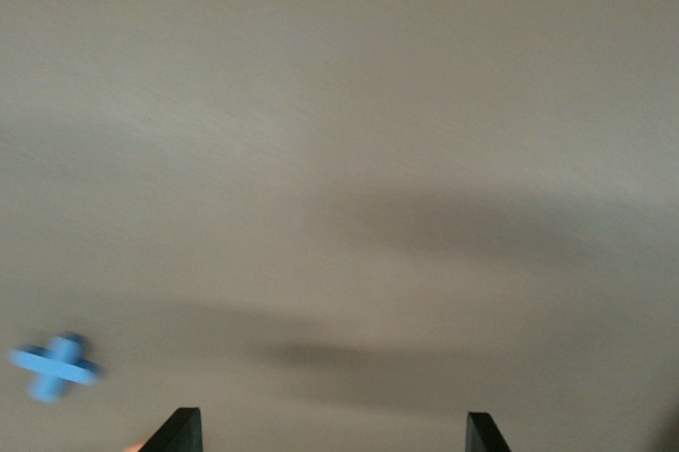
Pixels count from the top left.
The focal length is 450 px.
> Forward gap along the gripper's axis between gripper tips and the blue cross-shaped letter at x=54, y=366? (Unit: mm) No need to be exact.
Something like 62mm.
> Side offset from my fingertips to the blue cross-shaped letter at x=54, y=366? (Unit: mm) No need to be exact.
From here, 146mm to the left.
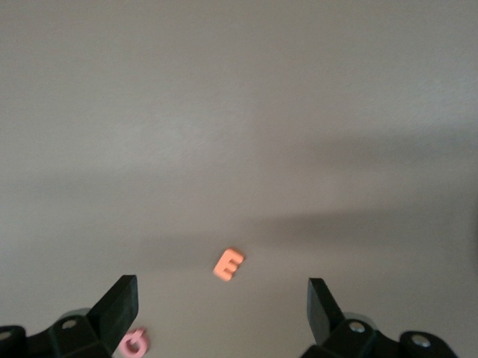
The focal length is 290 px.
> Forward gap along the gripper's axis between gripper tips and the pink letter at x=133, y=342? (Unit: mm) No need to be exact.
Something like 158mm.
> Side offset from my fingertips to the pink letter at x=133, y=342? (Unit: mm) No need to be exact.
From here, 116mm to the left.
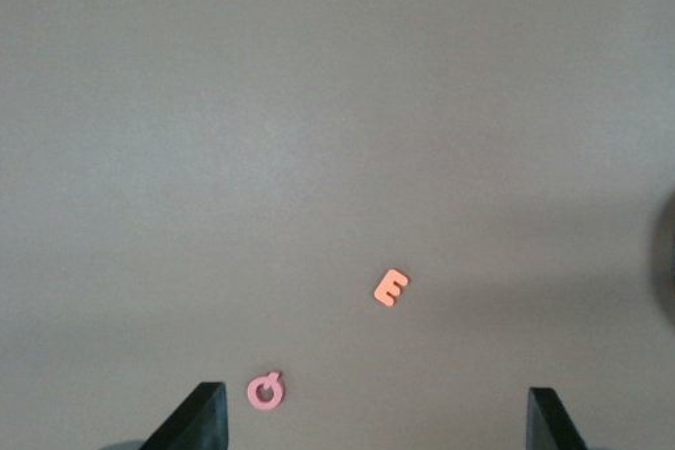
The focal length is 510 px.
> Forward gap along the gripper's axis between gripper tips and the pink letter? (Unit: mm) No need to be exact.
Something like 311mm.
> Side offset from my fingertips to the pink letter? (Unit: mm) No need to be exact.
From here, 128mm to the left.
